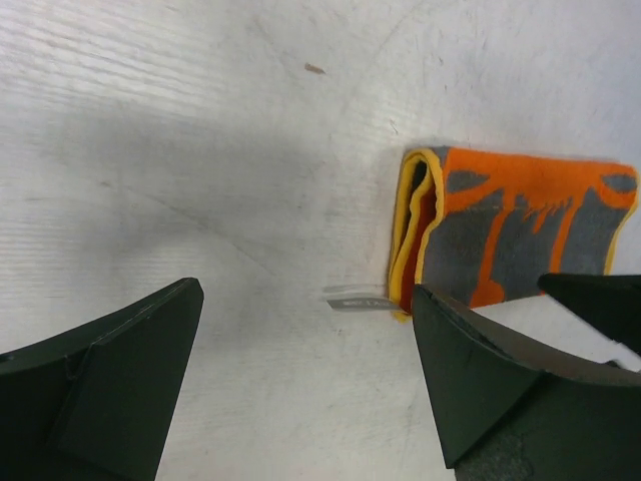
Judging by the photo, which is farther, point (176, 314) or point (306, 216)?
point (306, 216)

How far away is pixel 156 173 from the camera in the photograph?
19.6 centimetres

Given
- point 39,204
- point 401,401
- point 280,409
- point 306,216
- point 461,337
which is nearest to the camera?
point 461,337

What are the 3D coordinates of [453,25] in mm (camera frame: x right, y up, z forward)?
(86, 140, 248)

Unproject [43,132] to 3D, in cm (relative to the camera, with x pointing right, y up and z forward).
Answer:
(-12.1, 4.9, 17.1)

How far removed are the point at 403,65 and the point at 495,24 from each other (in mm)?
80

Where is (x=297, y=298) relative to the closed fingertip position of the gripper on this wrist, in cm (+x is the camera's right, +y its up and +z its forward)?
(-0.8, -1.7, 10.5)

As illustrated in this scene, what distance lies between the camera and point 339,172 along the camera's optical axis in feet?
0.794

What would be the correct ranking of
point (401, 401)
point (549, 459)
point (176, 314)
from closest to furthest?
point (549, 459), point (176, 314), point (401, 401)

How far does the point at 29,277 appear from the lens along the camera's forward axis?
184 mm

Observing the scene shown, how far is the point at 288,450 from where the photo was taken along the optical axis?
0.949 feet

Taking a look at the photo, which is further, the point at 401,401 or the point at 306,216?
the point at 401,401

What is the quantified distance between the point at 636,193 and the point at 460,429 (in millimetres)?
374

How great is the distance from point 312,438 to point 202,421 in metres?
0.091

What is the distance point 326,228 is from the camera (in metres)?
0.249

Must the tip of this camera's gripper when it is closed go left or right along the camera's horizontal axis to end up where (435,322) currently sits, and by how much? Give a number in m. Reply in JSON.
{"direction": "right", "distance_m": 0.041}

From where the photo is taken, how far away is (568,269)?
0.356 meters

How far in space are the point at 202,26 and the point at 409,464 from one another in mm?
379

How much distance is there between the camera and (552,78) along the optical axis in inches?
11.86

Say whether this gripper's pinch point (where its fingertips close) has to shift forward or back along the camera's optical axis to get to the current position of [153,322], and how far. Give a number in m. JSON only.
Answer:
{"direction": "back", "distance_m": 0.041}

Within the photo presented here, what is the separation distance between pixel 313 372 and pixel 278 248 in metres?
0.099

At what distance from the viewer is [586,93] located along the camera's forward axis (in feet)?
1.061

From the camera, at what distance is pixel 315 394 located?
0.285 meters

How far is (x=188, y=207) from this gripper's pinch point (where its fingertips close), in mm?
94

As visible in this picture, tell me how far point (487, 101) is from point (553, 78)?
0.071 metres

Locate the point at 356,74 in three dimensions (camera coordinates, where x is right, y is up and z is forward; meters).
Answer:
(0.022, 0.099, 0.229)

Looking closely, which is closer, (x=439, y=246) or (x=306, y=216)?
(x=306, y=216)
